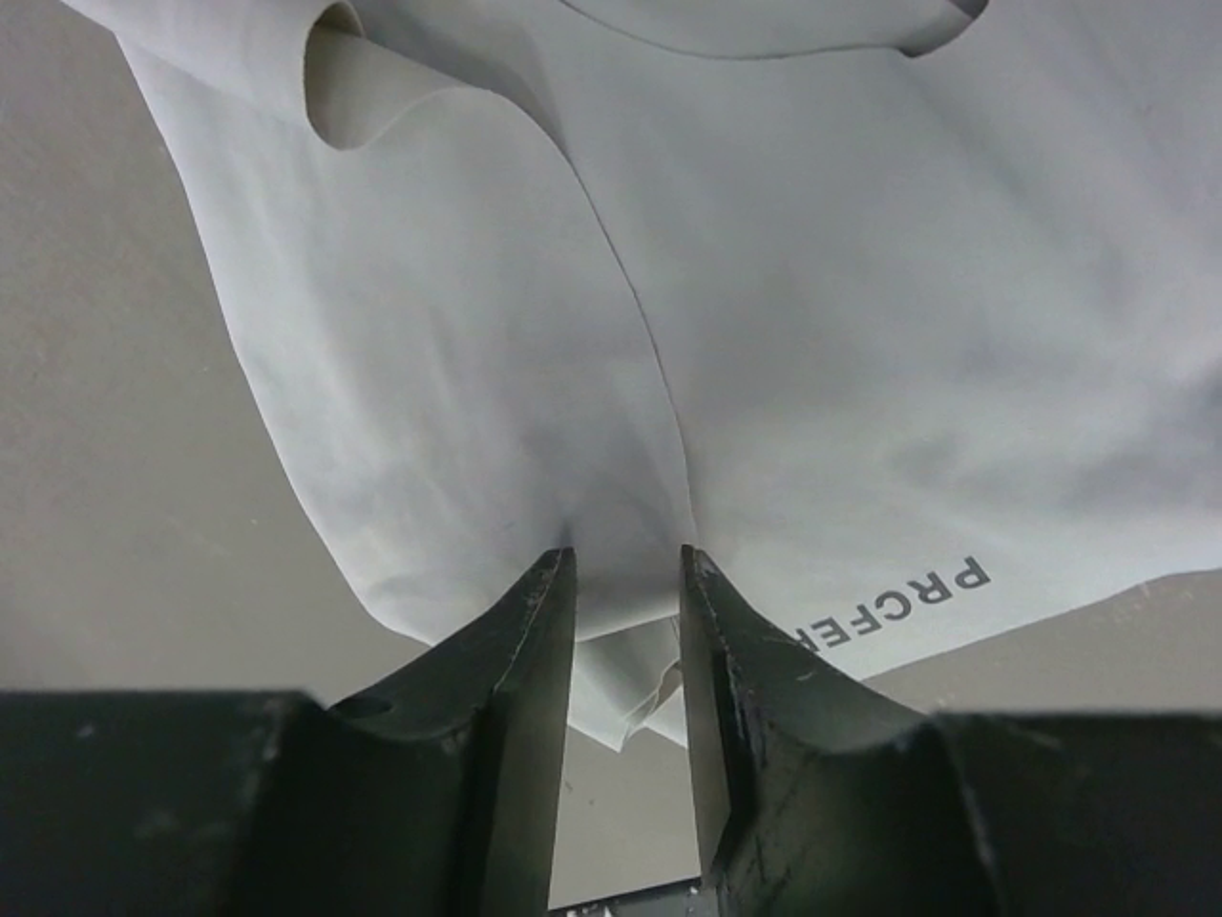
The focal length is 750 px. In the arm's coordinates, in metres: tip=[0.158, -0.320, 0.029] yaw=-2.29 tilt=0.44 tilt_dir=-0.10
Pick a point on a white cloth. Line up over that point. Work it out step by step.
White cloth: at (850, 316)
Spot straight below the gripper: (634, 537)
Offset right in the picture ≈ 0.036 m
Offset up in the picture ≈ 0.048 m
Picture right, in the arm's axes = (cos(yaw), sin(yaw)) = (cos(-2.29), sin(-2.29)) = (-0.659, -0.752)
Picture up, in the arm's axes = (-sin(yaw), cos(yaw)) = (0.752, -0.659)
Move = offset right × picture right + offset up × picture up = 0.036 × (-0.659, -0.752) + 0.048 × (0.752, -0.659) = (0.012, -0.059) m
Target = tip + move = (0.158, -0.320) + (0.012, -0.059) = (0.170, -0.379) m
Length of the move = √(0.012² + (-0.059)²) = 0.060 m
Lined up already (within 0.02 m)? 0.060 ≥ 0.02, so no
